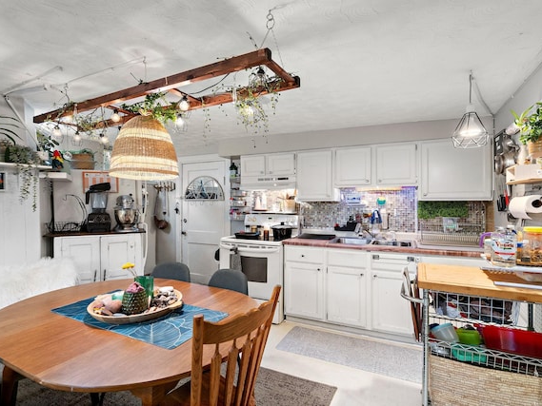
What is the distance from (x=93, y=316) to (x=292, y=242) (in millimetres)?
2196

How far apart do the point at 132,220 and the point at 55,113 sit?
1631 mm

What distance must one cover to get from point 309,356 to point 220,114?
2554mm

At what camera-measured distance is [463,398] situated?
1.59m

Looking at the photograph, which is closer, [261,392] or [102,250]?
[261,392]

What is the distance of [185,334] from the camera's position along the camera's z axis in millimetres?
1433

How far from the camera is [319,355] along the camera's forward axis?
2.69m

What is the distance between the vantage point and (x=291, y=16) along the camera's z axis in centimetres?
151

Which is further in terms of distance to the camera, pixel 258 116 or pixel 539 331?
pixel 258 116

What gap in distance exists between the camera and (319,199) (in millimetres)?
3701

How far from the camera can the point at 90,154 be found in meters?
3.75

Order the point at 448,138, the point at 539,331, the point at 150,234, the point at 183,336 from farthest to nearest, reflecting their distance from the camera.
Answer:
the point at 150,234
the point at 448,138
the point at 539,331
the point at 183,336

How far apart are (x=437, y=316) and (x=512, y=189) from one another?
1.38 meters

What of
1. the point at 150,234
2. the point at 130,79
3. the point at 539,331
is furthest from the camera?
the point at 150,234

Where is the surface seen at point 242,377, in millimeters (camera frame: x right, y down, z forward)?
(-118, 731, 1242)

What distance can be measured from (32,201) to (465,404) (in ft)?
12.3

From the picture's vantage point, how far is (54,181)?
3.56m

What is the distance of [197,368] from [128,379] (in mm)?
268

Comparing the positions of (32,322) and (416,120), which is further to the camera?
(416,120)

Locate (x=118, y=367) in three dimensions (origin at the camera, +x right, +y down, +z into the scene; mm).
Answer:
(-586, 636, 1156)

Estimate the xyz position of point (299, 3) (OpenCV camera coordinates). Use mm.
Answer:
(139, -959, 1411)

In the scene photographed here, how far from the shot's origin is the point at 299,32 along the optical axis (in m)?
1.65

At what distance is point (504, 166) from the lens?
249cm
